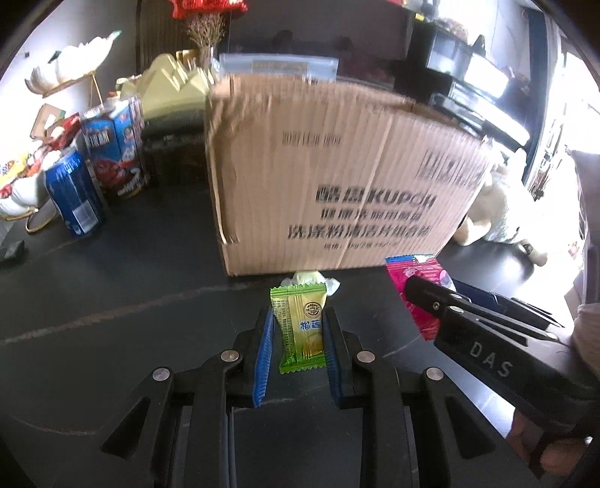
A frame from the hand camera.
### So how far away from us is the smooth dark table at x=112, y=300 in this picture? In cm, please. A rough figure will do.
17 centimeters.

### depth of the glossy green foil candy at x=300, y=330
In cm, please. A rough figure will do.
11 centimeters.

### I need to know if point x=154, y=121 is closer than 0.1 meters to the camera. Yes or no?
No.

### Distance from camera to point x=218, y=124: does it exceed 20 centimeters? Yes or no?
No.

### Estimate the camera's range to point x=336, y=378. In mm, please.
71 millimeters.

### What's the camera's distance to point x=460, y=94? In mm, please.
879 millimeters.

